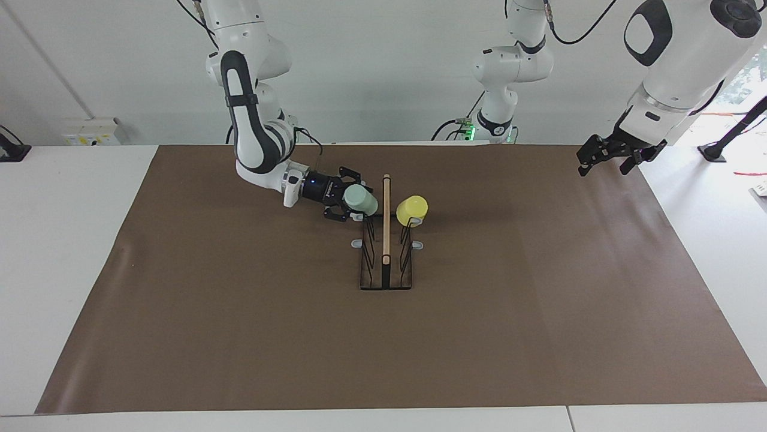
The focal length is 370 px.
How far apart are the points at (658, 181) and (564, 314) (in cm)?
62.3
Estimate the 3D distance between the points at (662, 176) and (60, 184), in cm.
189.2
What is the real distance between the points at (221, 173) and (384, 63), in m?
0.928
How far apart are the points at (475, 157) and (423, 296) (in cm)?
53.3
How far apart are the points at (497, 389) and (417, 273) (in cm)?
32.5
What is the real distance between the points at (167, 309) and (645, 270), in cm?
124.1
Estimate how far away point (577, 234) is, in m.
1.051
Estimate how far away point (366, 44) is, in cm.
160.8
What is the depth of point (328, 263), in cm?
98.7
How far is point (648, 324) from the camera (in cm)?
90.6
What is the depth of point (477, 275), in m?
0.972
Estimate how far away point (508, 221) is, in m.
1.072
